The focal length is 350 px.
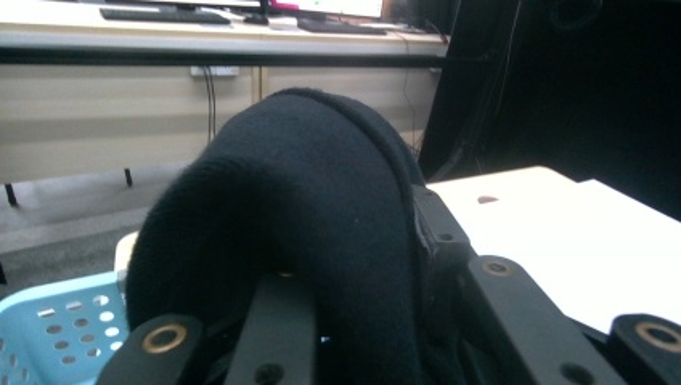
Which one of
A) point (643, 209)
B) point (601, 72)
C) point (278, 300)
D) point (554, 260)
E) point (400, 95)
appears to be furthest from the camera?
point (400, 95)

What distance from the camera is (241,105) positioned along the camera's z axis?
1.41m

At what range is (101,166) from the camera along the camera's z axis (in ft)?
4.08

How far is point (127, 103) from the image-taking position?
46.95 inches

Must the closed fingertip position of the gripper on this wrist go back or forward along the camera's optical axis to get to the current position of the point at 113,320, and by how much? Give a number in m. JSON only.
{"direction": "forward", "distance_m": 0.130}

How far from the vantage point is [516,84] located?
1.45 meters

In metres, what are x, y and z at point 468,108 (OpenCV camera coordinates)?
(0.570, -0.370, 1.540)

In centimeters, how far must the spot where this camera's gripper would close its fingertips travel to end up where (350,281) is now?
4.9

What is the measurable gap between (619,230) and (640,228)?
4.1cm

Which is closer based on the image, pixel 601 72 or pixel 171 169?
pixel 601 72

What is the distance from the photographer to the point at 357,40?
4.876 ft

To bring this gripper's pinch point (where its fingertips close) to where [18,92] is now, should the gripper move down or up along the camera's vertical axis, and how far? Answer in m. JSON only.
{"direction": "up", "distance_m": 0.303}

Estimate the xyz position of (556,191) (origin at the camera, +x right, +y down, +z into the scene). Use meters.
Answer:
(0.380, 0.000, 0.607)

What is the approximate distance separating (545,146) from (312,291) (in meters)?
1.64

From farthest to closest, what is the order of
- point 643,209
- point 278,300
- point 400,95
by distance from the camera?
point 400,95
point 643,209
point 278,300

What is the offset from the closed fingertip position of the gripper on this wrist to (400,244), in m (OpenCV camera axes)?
(0.003, 0.005, -0.037)

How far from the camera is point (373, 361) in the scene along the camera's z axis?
0.06 metres

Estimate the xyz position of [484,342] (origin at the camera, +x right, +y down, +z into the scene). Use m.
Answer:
(0.027, 0.028, 0.064)

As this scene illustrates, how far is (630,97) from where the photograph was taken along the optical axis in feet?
3.86

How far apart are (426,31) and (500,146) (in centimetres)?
80.9

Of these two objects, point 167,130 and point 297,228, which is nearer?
point 297,228

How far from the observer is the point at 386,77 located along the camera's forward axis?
169.8cm

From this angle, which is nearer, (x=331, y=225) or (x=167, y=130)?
(x=331, y=225)

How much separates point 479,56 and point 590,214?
1.06 meters

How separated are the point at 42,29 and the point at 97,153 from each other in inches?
15.96

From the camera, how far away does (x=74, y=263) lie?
47.05 inches

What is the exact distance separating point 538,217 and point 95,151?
53.52 inches
